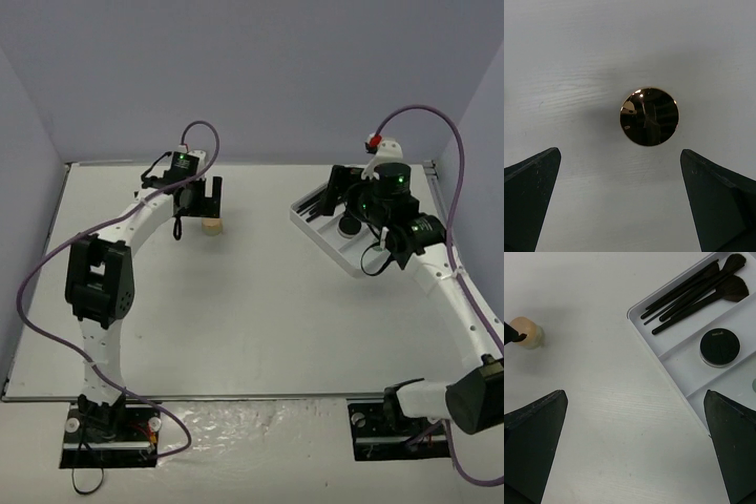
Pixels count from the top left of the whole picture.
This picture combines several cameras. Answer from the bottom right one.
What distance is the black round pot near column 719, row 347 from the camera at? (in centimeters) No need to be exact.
37 centimeters
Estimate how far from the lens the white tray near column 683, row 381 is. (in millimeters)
398 millimeters
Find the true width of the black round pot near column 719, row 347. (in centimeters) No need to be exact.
6 centimeters
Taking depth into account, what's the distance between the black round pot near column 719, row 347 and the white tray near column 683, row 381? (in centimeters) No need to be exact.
8 centimeters
